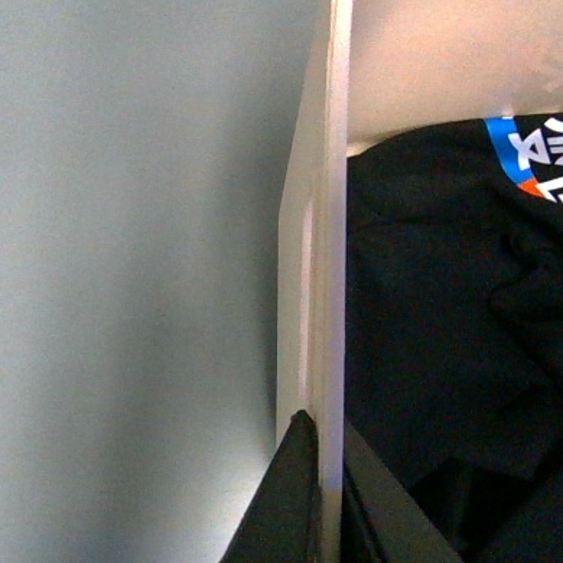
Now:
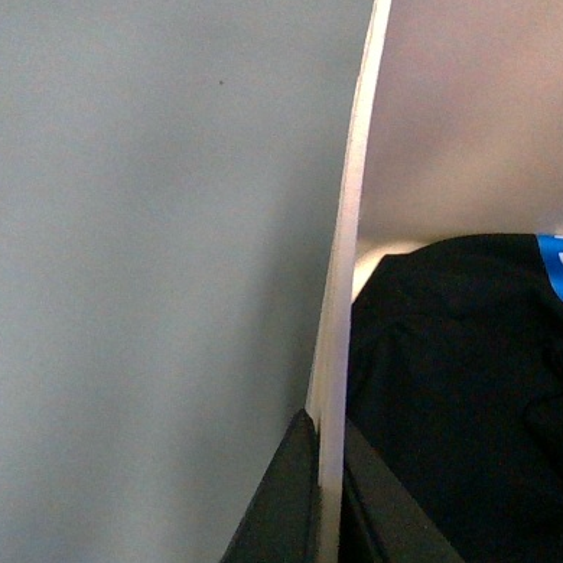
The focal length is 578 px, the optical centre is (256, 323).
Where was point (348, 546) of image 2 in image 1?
on the gripper
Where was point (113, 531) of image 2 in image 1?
[91, 438]
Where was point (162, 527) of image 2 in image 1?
[137, 420]
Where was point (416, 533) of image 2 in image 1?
on the gripper
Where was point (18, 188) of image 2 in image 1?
out of view
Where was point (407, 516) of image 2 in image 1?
on the gripper
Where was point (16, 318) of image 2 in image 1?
out of view
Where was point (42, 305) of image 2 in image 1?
out of view
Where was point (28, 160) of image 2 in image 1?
out of view
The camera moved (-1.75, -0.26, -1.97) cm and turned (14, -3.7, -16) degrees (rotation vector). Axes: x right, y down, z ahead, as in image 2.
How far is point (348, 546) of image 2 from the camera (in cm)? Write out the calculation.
Match in image 1: it moves with the camera, so can't triangulate
Estimated depth ≈ 7.7 cm
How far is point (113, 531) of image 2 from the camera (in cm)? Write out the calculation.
Match in image 1: (91, 438)
Lens distortion: small
Without the rotation = (91, 438) rotated by (-14, 3.7, 16) degrees = (73, 540)
Parallax in x = 73 − 113 = -40 px
Pixels from centre = 73 − 256 = -183 px
Depth = (focal length × move right − pixels from centre × move ahead) ÷ parallax = (578 × (-1.75) − (-183) × (-1.97)) ÷ (-40) = (-1011.5 − 360.51) ÷ (-40) = -1372.01 ÷ (-40) = 34.3 cm
